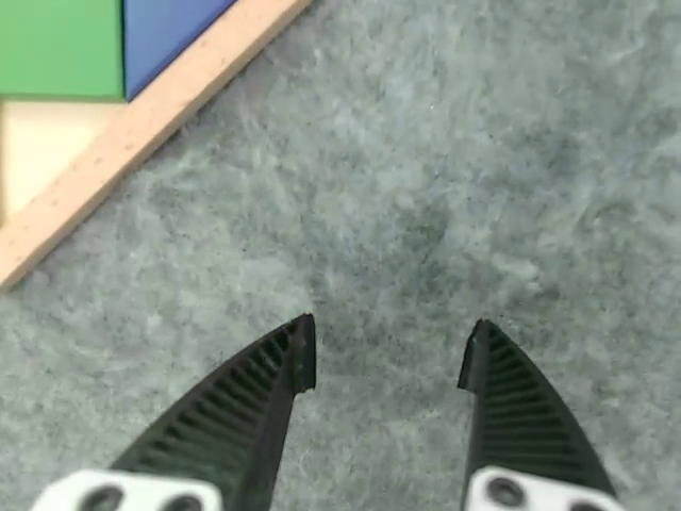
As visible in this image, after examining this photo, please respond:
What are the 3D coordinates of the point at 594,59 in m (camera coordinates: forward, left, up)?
(0.135, -0.072, 0.053)

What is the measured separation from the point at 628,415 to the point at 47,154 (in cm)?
18.3

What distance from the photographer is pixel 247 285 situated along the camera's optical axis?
137 mm

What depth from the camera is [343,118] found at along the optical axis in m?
0.13

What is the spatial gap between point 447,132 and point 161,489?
0.360 feet

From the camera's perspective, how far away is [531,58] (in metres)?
0.13

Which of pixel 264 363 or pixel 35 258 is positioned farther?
pixel 35 258

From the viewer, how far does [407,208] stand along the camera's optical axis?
0.452 ft

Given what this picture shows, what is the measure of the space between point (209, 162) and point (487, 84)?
0.08m

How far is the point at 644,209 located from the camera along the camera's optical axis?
0.464 ft

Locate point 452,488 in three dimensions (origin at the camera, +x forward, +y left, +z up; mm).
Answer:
(147, -36, -72)

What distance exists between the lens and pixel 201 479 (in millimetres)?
77

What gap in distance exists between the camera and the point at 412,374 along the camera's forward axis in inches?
5.61

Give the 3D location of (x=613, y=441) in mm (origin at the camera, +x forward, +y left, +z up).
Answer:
(149, -86, -59)

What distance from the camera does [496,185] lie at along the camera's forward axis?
138 mm

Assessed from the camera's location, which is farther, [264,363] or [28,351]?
[28,351]

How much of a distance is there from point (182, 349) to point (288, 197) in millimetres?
53

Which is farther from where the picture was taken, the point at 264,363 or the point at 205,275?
the point at 205,275

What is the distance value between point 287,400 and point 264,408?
1.4 centimetres

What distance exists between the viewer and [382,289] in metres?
0.14

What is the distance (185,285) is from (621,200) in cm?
12.7
